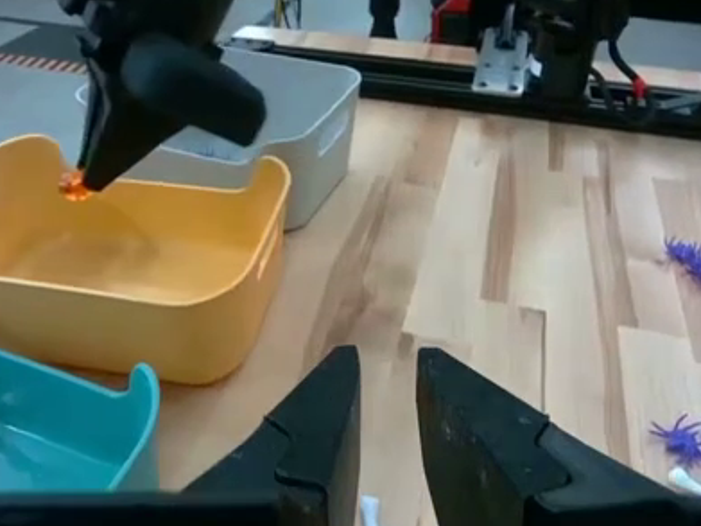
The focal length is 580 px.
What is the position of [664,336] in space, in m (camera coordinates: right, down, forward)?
(0.195, 0.046, 0.364)

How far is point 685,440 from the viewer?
30.6cm

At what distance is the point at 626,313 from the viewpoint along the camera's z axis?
1.244 ft

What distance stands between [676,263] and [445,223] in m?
0.166

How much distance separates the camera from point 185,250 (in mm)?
411

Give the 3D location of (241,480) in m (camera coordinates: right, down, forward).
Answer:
(-0.011, 0.022, 0.060)

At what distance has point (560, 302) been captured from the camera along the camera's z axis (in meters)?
0.385

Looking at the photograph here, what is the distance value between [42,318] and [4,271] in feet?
0.385

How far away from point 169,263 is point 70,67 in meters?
2.856

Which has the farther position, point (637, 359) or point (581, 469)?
point (637, 359)

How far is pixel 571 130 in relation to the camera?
1.877 ft

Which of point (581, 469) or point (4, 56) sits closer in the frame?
point (581, 469)

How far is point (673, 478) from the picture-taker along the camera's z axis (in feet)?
0.946

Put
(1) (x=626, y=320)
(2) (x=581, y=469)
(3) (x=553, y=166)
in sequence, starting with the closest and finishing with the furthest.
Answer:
1. (2) (x=581, y=469)
2. (1) (x=626, y=320)
3. (3) (x=553, y=166)

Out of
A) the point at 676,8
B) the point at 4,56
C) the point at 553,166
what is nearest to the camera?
the point at 553,166

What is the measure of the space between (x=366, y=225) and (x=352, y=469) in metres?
0.372

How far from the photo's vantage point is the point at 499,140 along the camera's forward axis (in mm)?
555

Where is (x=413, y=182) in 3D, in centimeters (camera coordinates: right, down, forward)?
(5.3, -6.8, 49.7)

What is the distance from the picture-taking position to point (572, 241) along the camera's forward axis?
0.437 metres

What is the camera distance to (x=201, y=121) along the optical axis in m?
0.257

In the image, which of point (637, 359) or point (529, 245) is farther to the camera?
point (529, 245)

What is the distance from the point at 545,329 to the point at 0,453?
1.036 ft

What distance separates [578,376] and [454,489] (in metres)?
0.284
